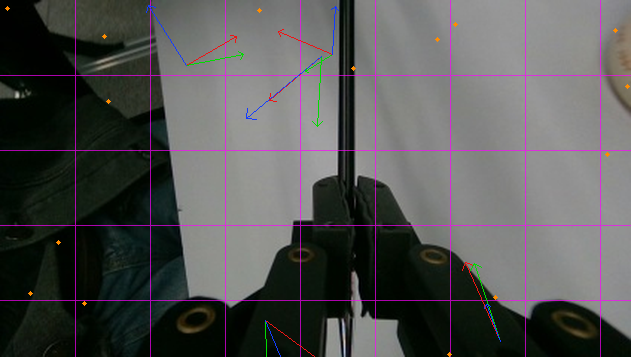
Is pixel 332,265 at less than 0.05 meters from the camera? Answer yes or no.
No

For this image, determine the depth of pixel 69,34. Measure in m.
~1.075 meters

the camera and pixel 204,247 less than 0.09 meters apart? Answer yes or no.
No

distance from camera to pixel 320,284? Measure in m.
~0.061 meters

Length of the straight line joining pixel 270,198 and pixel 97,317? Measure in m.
~0.181 meters

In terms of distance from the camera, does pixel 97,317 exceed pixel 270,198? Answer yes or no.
Yes

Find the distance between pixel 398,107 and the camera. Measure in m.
~0.214 meters

